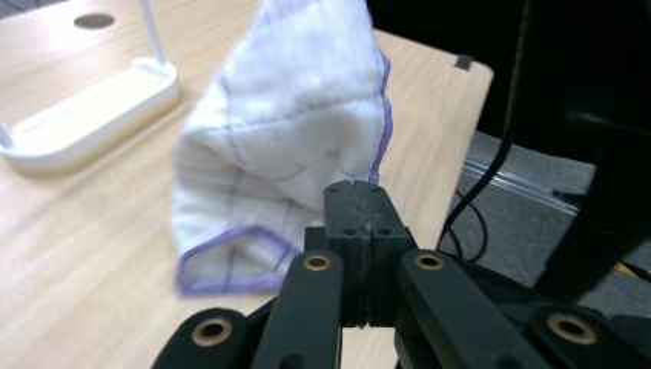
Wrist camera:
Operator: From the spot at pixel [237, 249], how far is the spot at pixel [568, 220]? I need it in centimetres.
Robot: 136.1 cm
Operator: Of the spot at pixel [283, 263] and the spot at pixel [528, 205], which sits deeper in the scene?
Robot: The spot at pixel [528, 205]
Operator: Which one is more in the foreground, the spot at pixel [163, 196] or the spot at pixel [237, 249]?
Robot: The spot at pixel [237, 249]
